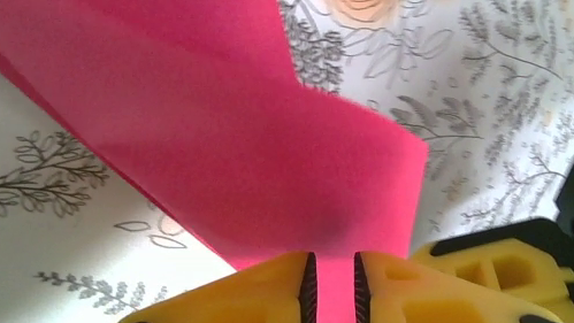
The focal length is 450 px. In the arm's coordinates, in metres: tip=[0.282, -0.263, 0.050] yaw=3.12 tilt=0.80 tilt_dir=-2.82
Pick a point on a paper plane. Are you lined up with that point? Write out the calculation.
Paper plane: at (185, 60)
Going straight down, the gripper lands at: (313, 258)
Error right in the image ≈ -0.022 m
Error up in the image ≈ 0.046 m
Image right, in the arm's axes = (cos(yaw), sin(yaw)) = (cos(3.12), sin(3.12)) = (-1.000, 0.022)
Image up, in the arm's axes = (-sin(yaw), cos(yaw)) = (-0.022, -1.000)
Move = error right * image right + error up * image up = -0.022 * (-1.000, 0.022) + 0.046 * (-0.022, -1.000) = (0.021, -0.046) m
Target = tip + move = (0.282, -0.263) + (0.021, -0.046) = (0.303, -0.309) m
Length of the move = sqrt(0.021^2 + (-0.046)^2) = 0.051 m
Lined up (within 0.02 m)? 0.051 >= 0.02, so no
